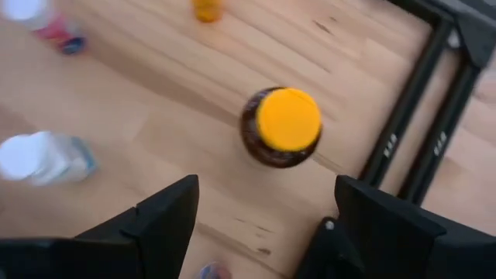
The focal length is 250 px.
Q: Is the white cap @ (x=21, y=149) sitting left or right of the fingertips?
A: left
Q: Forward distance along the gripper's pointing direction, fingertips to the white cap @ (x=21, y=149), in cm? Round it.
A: 11
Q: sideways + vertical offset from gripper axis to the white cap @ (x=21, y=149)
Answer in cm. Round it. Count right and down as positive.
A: -21, 3
